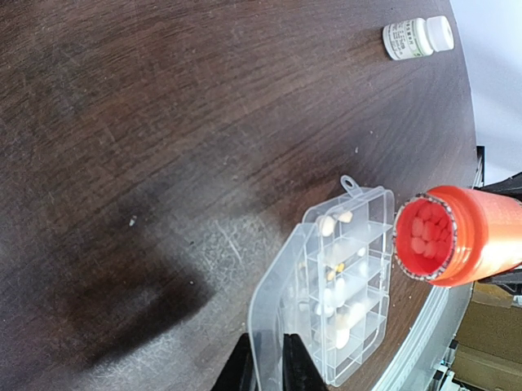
Input: If the photo were rotated 90 degrees clockwise, which would be further left: the small white bottle located at <418, 37> or the orange bottle located at <459, 235>?
Output: the orange bottle
Input: Would a rule saying the gripper must be to the right of the orange bottle located at <459, 235>, in the camera's view, be satisfied?
Output: no
Input: To drag a selection box from the center of the small white bottle located at <418, 37> to the center of the orange bottle located at <459, 235> in top-origin pixel coordinates, would the y displacement be positive or negative?
Output: positive
Input: If the robot shifts sideways to the camera's left, does it go toward or away from the orange bottle located at <459, 235>?
Output: away from
Input: Suppose the small white bottle located at <418, 37> gets flicked horizontally so it crosses the whole picture before leaving. Does it go left or right?
Output: left
